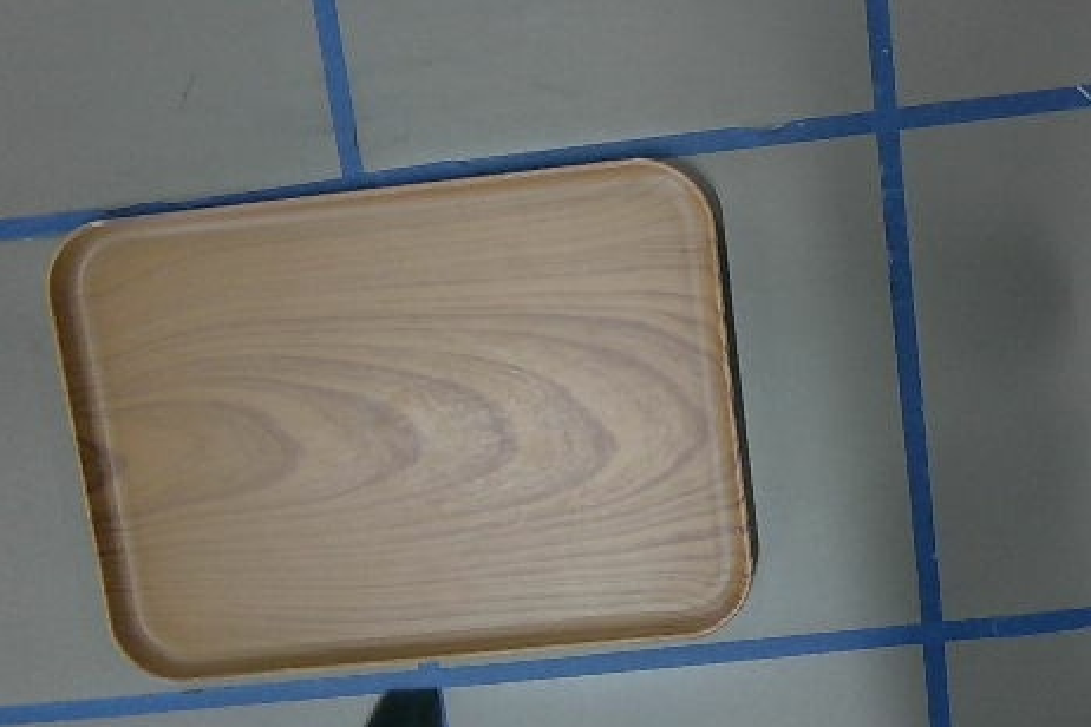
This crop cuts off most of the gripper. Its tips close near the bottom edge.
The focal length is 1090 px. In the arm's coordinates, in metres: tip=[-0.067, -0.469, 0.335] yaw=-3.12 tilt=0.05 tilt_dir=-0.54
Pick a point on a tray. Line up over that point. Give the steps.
Tray: at (412, 421)
Going straight down, the gripper lands at: (747, 377)
Offset right in the image ≈ -0.157 m
Offset up in the image ≈ -0.018 m
Image right, in the arm's axes = (cos(yaw), sin(yaw)) = (cos(-3.12), sin(-3.12)) = (-1.000, -0.022)
Image up, in the arm's axes = (-sin(yaw), cos(yaw)) = (0.022, -1.000)
Move = offset right × image right + offset up × image up = -0.157 × (-1.000, -0.022) + (-0.018) × (0.022, -1.000) = (0.157, 0.021) m
New position = tip + move = (-0.067, -0.469) + (0.157, 0.021) = (0.090, -0.448) m
Length of the move = √(0.157² + 0.021²) = 0.158 m
Lined up before moving (within 0.02 m)? 0.158 ≥ 0.02, so no
